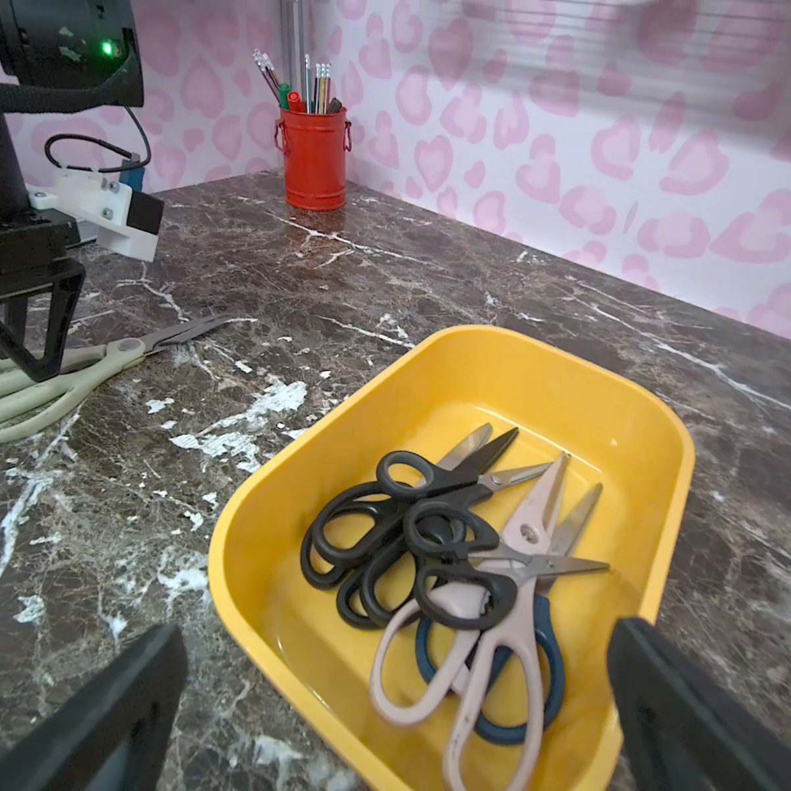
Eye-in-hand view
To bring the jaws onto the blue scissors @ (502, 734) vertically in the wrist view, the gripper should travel 10.6 cm down.
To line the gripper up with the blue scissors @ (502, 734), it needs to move 4.5 cm to the right.
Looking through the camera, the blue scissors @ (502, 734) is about 17.9 cm away.
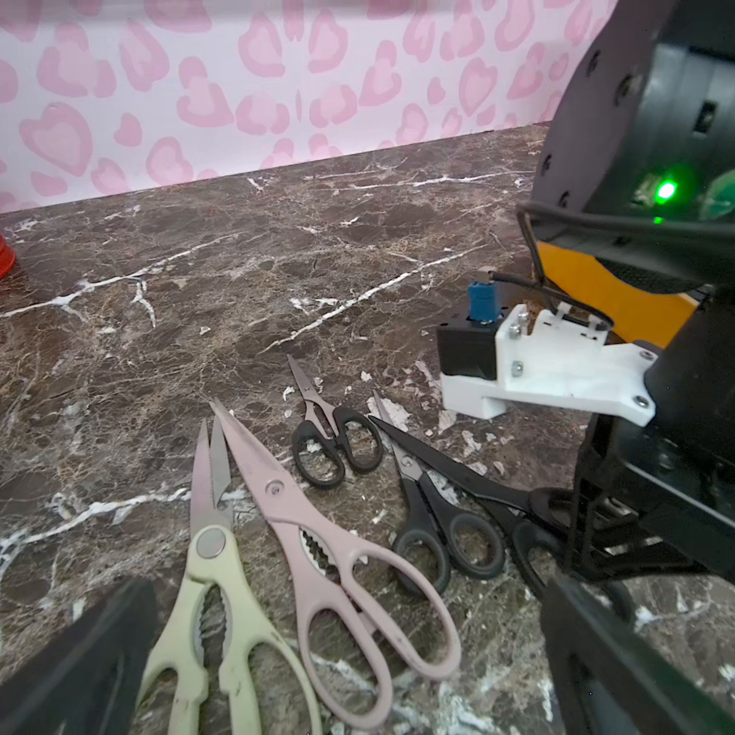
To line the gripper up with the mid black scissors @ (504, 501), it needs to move 9.6 cm to the right.
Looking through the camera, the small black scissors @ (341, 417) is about 28.9 cm away.
